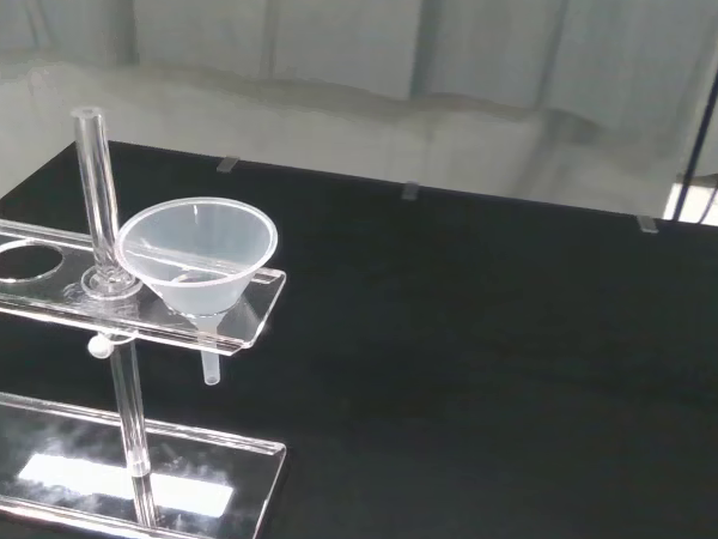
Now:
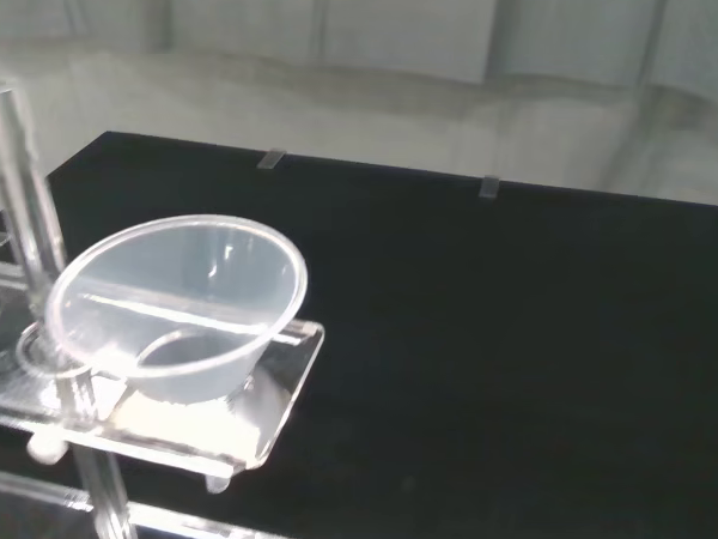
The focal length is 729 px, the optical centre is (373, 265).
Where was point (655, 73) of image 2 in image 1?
[551, 98]
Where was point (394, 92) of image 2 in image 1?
[334, 107]
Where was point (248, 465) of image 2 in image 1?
[242, 346]
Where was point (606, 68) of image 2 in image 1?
[512, 93]
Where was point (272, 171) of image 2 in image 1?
[229, 174]
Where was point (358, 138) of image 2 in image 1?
[301, 146]
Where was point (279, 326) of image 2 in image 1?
[261, 262]
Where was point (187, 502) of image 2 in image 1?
[174, 418]
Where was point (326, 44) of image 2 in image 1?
[274, 63]
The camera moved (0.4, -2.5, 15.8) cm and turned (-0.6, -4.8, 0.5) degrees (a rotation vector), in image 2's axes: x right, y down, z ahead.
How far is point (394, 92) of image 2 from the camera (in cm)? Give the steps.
Match in image 1: (334, 107)
Lens distortion: small
Corrected for the turn = (334, 107) rotated by (0.6, 4.8, -0.5) degrees = (394, 99)
Disparity in y = 99 − 92 = 7 px, too small to triangulate
Estimated depth ≈ 113.7 cm
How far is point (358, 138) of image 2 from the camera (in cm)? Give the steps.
Match in image 1: (301, 146)
Lens distortion: small
Corrected for the turn = (301, 146) rotated by (0.6, 4.8, -0.5) degrees = (361, 139)
Disparity in x = 361 − 358 = 3 px, too small to triangulate
Estimated depth ≈ 121.8 cm
